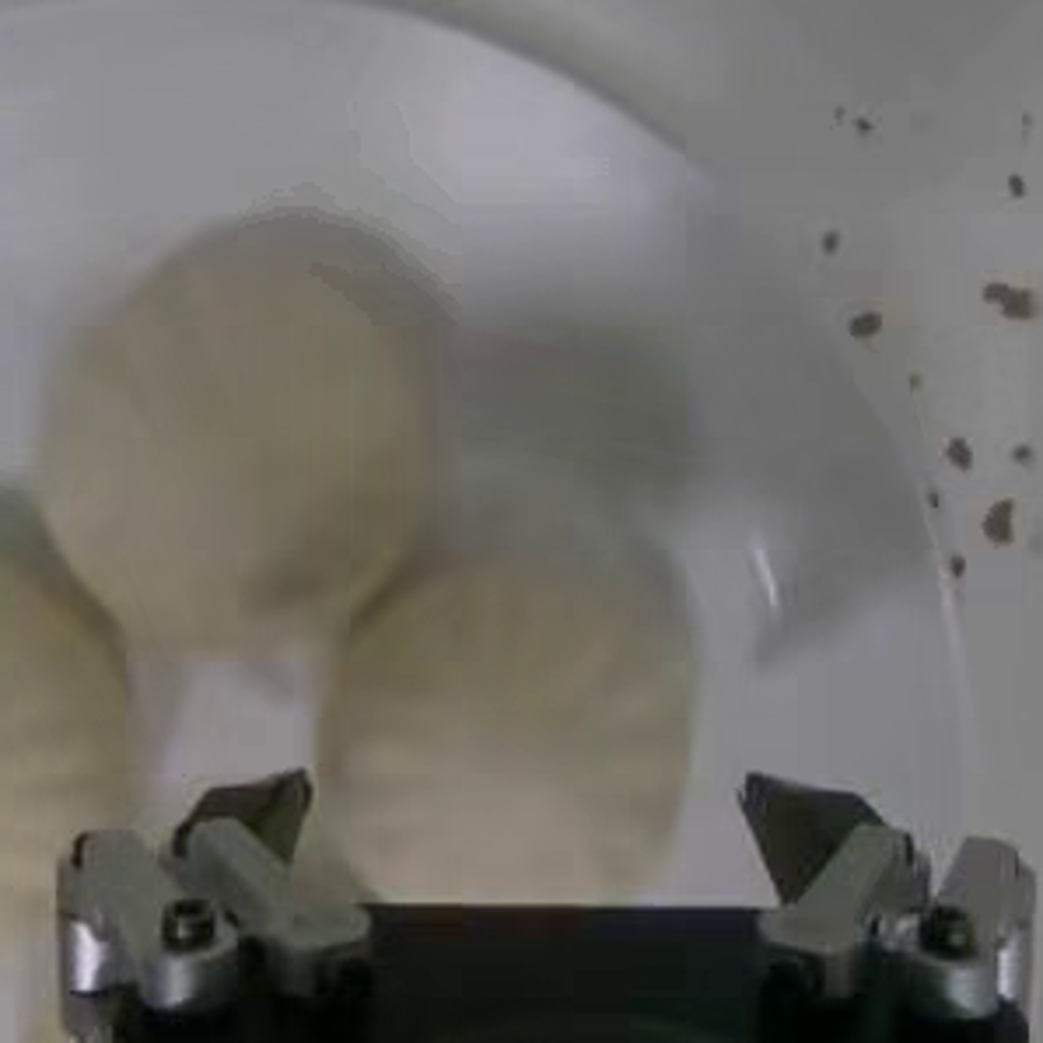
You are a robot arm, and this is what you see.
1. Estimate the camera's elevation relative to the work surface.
26.1 cm
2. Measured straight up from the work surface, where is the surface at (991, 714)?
0.0 cm
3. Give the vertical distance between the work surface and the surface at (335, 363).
3.5 cm
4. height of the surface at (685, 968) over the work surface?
13.8 cm
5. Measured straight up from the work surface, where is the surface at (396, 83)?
2.6 cm
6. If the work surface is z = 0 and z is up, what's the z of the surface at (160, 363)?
3.5 cm
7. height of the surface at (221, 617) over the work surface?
3.2 cm
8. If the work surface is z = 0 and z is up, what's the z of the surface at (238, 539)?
3.7 cm
